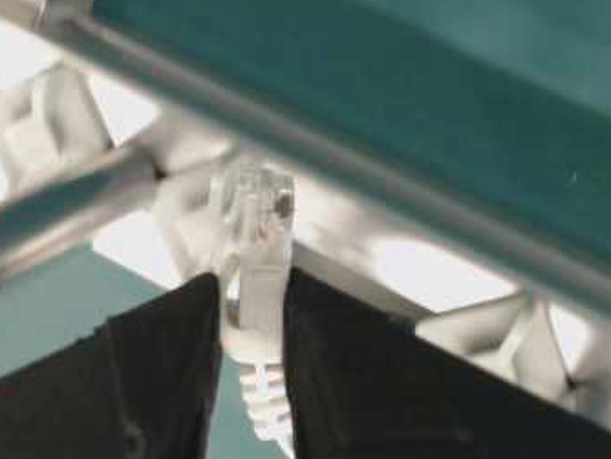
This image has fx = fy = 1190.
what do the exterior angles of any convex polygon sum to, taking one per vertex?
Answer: They always add up to 360 degrees.
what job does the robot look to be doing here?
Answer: It seems to be handling a cable connector, holding it between its dark fingers near a metal frame.
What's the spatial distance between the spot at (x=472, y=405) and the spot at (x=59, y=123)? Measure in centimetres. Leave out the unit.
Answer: 11.4
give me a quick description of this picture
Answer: Two dark gripper fingers hold a clear and white cable plug in front of a shiny metal frame with pale plastic pieces, against a teal background.
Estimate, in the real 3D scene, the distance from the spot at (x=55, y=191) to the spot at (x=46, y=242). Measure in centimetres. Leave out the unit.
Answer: 1.0
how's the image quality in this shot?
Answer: Blurry and low-res, with blown-out bright patches.
